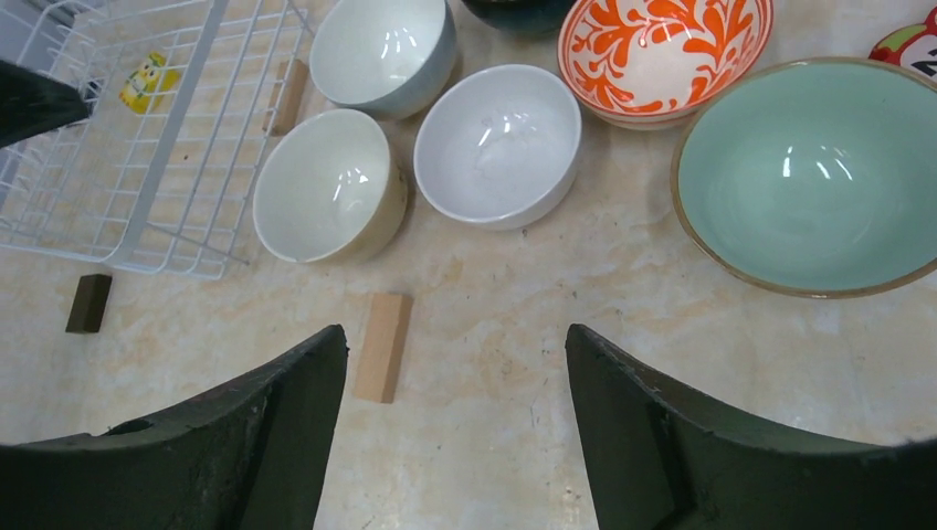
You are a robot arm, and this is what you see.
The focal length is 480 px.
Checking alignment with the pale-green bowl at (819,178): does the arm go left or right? right
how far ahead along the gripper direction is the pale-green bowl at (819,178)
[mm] 116
